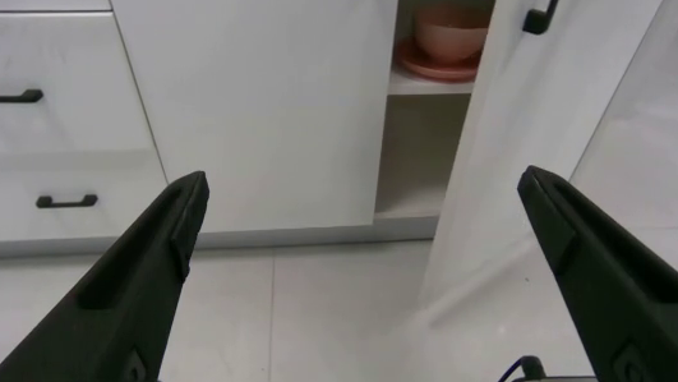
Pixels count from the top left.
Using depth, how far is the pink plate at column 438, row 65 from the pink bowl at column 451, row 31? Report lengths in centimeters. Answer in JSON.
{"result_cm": 6.0}
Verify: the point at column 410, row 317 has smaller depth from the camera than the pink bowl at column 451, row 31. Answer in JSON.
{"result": false}
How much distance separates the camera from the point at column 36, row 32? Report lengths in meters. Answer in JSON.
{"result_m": 0.580}
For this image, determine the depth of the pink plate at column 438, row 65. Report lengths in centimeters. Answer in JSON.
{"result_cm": 73.8}
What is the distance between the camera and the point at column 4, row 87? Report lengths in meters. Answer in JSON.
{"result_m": 0.624}
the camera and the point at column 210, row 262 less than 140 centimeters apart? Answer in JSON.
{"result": true}
